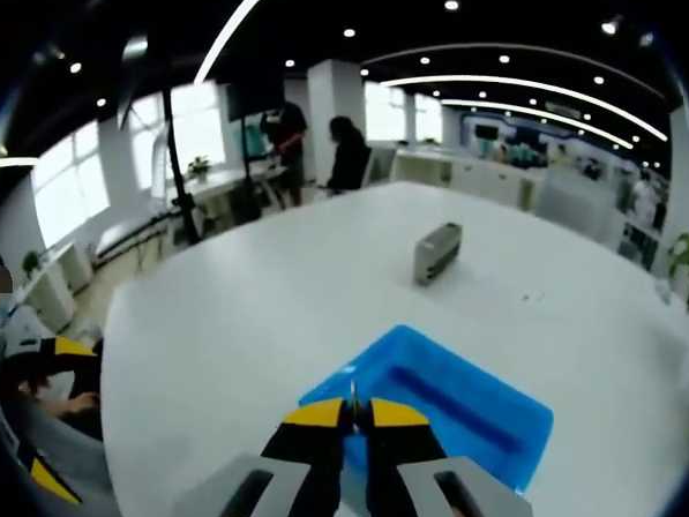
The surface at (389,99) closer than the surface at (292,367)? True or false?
false
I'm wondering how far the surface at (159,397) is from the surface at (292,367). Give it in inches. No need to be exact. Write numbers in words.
seven inches
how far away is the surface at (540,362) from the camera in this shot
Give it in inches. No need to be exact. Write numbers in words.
eight inches
